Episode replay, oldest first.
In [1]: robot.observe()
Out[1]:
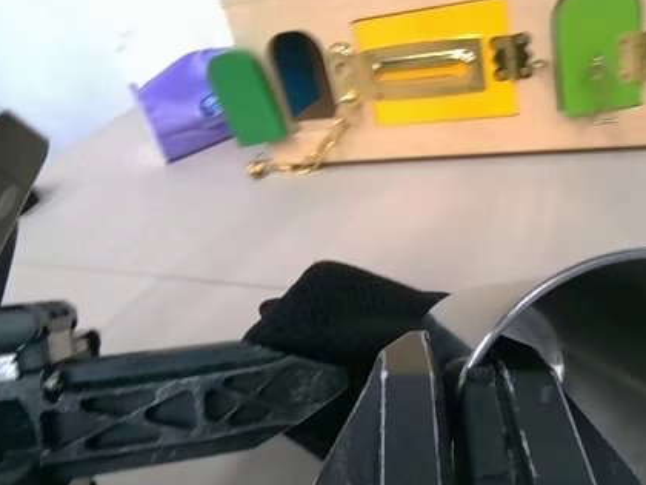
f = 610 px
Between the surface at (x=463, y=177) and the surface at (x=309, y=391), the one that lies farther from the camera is the surface at (x=463, y=177).
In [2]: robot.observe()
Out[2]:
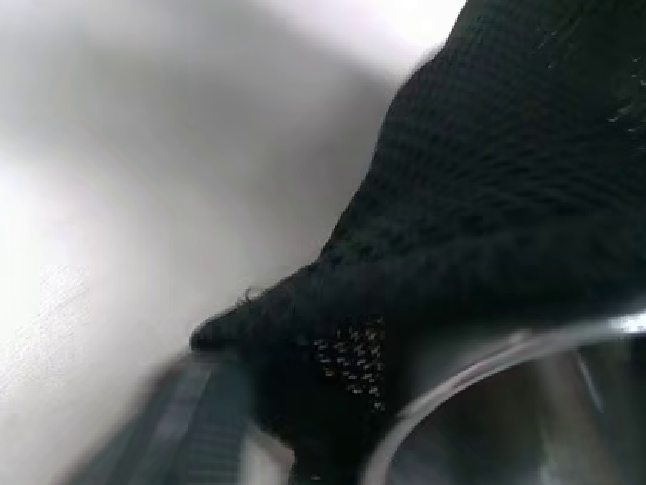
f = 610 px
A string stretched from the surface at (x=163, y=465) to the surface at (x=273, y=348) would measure 25 mm.
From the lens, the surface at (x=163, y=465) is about 63 mm away.
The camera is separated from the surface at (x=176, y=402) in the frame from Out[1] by 147 mm.
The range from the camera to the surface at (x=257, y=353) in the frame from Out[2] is 85 mm.
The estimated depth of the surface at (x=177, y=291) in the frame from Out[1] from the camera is 368 mm.
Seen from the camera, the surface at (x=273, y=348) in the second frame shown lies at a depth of 85 mm.
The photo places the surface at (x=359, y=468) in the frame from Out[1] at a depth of 62 mm.
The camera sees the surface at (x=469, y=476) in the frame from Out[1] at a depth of 62 mm.
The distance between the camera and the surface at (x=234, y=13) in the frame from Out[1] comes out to 411 mm.
